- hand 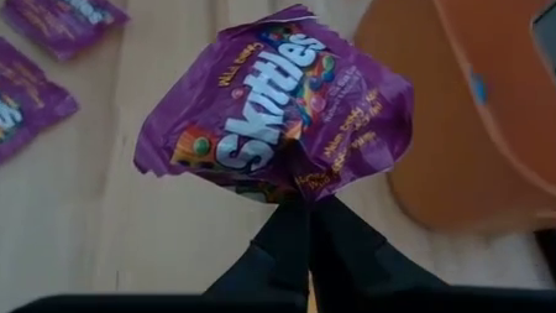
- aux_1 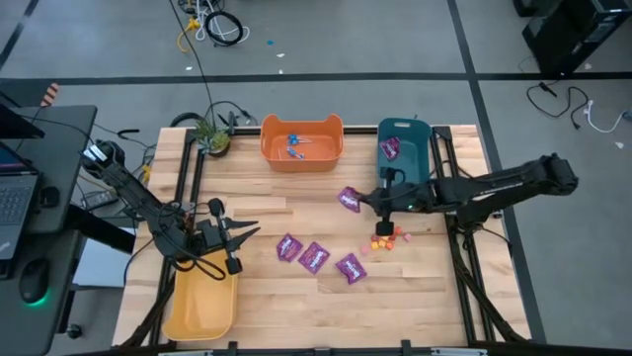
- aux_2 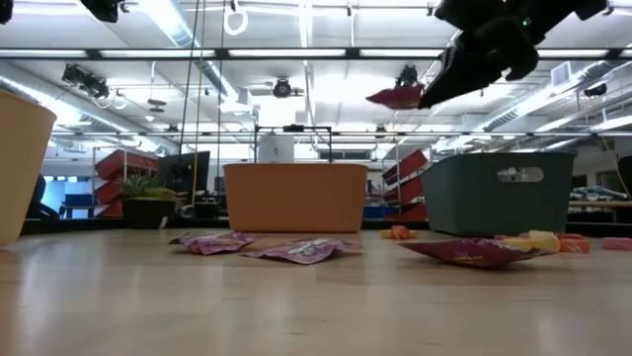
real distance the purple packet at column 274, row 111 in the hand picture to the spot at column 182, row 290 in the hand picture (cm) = 19.0
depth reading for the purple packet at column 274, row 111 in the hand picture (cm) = 9.4
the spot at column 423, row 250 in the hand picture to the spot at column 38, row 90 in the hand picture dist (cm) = 31.1
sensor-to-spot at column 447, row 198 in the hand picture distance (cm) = 29.4
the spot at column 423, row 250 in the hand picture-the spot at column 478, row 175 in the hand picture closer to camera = spot at column 478, row 175 in the hand picture
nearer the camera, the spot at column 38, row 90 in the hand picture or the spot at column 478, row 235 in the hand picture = spot at column 38, row 90 in the hand picture
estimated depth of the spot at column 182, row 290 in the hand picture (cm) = 24.9
